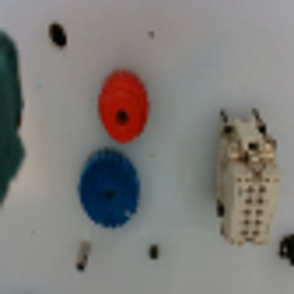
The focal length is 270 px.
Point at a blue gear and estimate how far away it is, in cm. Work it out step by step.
Location: (110, 183)
Opposite edges: (82, 189), (138, 189)
Size in the image = 138 − 82 = 56 px
True size ≈ 7.1 cm
Depth = focal length × true size ÷ size in the image = 270 × 7.1 ÷ 56 = 34.2 cm
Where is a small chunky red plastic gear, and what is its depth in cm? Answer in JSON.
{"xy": [124, 103], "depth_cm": 28.1}
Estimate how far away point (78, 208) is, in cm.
36.1
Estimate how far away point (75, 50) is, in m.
0.297
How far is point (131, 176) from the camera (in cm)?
32.2
